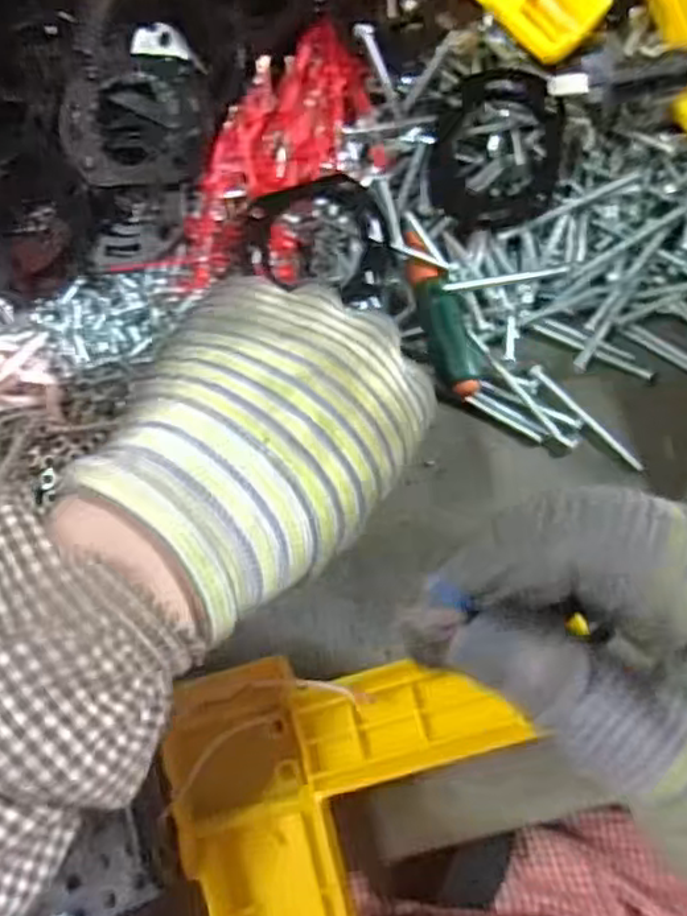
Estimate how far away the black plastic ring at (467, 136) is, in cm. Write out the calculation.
Edges: (497, 67), (497, 231)
Real size ≈ 6.5 cm
Size in the image = 231 - 67 = 164 px
Focal length ≈ 830 px
Depth = focal length · real size / size in the image = 830 · 6.5 / 164 = 32.9 cm
